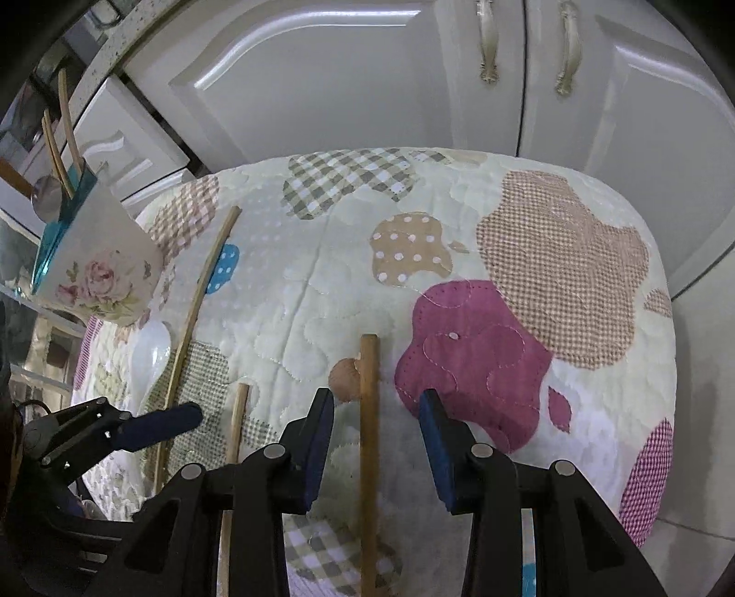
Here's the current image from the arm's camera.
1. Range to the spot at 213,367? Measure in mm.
Approximately 158 millimetres.
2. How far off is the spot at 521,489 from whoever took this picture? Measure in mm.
The spot at 521,489 sits about 64 millimetres away.
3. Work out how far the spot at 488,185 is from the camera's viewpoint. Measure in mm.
That's 153 millimetres.
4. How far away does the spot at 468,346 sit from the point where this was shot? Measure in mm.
Depth: 127 millimetres.
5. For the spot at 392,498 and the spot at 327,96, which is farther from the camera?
the spot at 327,96
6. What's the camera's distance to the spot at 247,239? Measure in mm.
188 millimetres from the camera.
